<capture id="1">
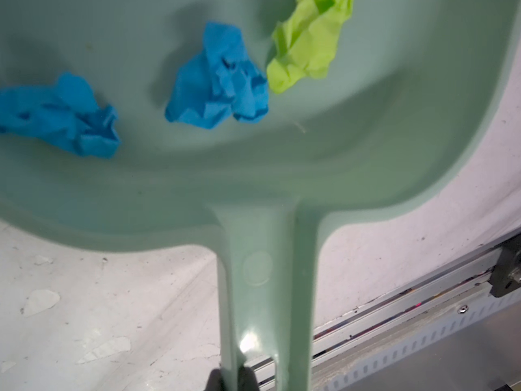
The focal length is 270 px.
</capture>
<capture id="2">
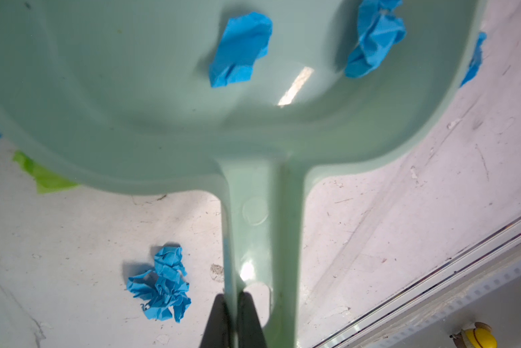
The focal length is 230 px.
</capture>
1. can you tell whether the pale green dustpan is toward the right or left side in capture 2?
Left
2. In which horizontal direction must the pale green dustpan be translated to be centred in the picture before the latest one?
Left
